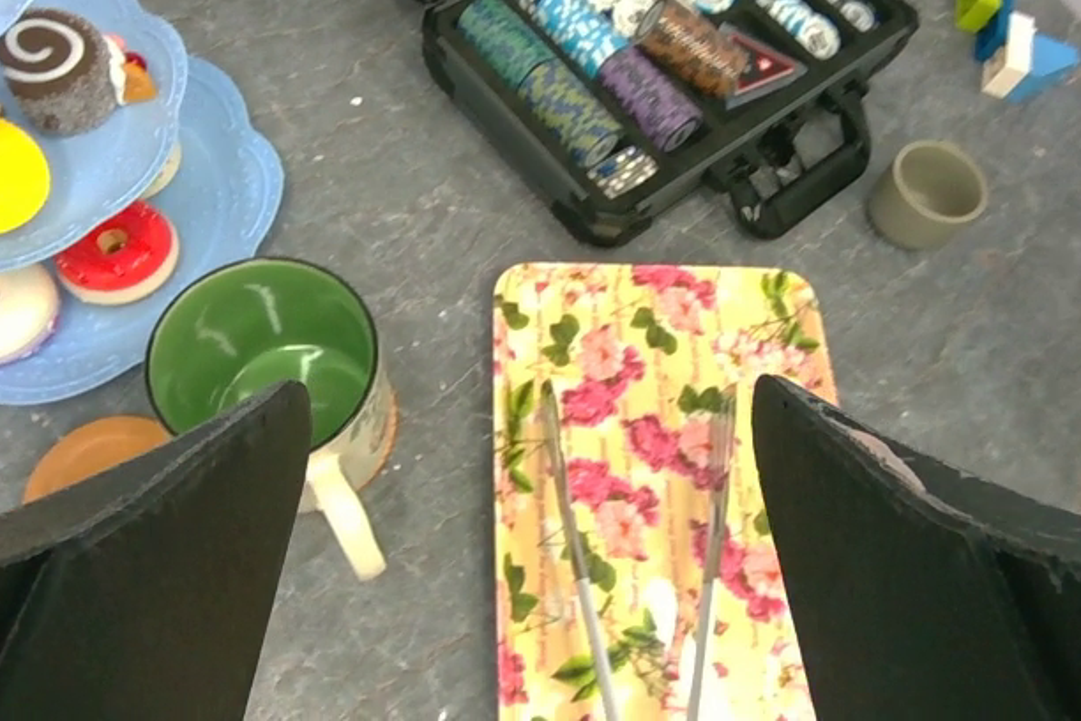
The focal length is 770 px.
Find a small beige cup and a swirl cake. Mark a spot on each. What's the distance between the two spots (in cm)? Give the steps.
Small beige cup: pixel (940, 209), depth ≈ 54.8 cm
Swirl cake: pixel (60, 59), depth ≈ 37.3 cm
Offset in the image plane ≈ 52.8 cm
Depth offset = 54.8 - 37.3 = 17.5 cm
Straight-line distance = √(offset in the image plane² + depth offset²) = √(52.8² + 17.5²) = 55.6 cm
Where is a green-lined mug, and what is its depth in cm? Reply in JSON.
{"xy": [269, 324], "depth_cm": 41.1}
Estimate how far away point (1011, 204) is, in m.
0.581
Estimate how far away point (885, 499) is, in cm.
9.2
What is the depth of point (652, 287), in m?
0.507
